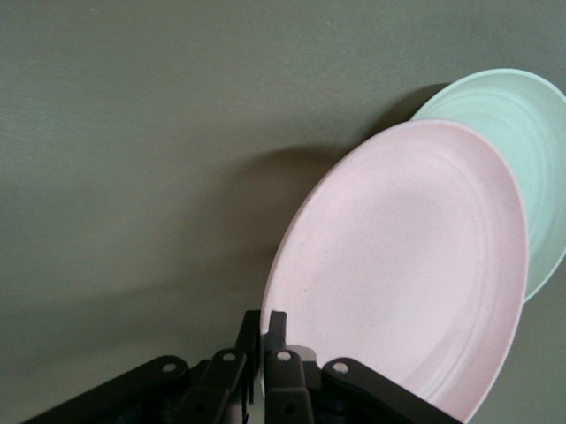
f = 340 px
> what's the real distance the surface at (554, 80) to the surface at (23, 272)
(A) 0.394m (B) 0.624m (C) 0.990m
A
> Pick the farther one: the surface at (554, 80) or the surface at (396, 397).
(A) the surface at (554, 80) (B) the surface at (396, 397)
A
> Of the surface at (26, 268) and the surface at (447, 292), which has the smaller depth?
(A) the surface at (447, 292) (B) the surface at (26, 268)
B
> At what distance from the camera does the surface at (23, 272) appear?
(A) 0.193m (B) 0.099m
A
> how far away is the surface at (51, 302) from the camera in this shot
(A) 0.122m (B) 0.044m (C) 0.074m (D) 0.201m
D
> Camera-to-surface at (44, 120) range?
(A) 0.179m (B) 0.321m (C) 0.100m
A
